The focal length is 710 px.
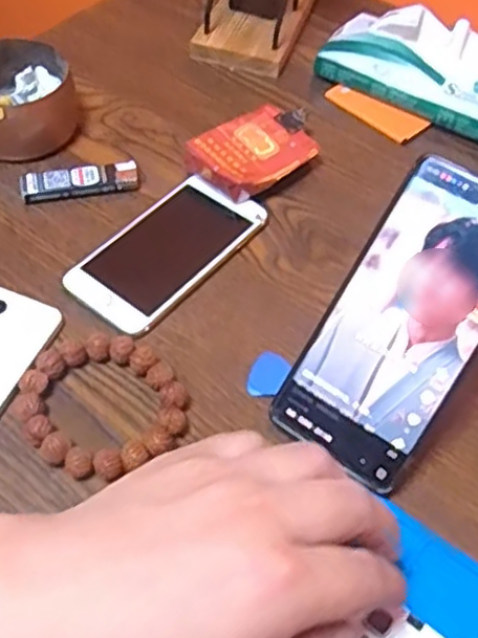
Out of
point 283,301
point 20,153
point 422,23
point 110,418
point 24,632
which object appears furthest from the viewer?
point 422,23

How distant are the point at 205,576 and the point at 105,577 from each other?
0.03m

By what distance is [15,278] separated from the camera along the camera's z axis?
0.44m

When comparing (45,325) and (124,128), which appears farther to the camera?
(124,128)

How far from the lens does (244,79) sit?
0.59 meters

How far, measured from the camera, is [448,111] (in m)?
0.55

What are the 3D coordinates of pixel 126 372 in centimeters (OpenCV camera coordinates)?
(-6.5, 3.0, 40.8)

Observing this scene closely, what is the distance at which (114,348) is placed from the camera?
1.322ft

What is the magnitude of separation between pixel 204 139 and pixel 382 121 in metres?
0.17

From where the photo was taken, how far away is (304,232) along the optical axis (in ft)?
1.59

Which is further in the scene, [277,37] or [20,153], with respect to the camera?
[277,37]

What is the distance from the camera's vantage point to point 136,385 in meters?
0.40

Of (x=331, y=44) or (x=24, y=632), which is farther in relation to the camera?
(x=331, y=44)

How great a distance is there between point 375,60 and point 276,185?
15.4 centimetres

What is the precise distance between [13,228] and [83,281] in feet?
0.24

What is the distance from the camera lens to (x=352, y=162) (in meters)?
0.54

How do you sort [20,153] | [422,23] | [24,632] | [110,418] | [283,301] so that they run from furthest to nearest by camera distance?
[422,23], [20,153], [283,301], [110,418], [24,632]

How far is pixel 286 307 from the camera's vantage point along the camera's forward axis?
44.4 centimetres

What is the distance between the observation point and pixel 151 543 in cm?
24.4

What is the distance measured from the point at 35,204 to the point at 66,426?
6.83 inches

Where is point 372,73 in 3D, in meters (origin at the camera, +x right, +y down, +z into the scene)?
(0.108, -0.198, 0.569)

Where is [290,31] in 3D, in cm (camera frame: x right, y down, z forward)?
(4.5, -24.7, 60.1)

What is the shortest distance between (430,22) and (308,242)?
237 mm
